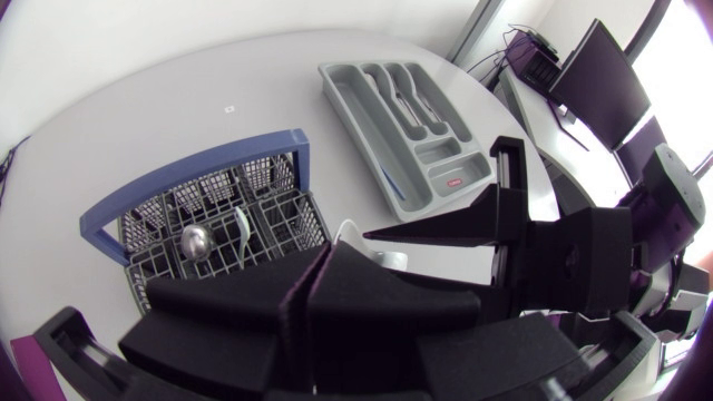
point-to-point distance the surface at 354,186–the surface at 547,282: 352 mm
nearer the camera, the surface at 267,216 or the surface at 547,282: the surface at 547,282
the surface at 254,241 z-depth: 230 mm
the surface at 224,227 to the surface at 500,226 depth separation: 108 mm
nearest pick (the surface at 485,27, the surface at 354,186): the surface at 354,186
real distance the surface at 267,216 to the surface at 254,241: 30 mm
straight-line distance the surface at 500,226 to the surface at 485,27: 837 mm
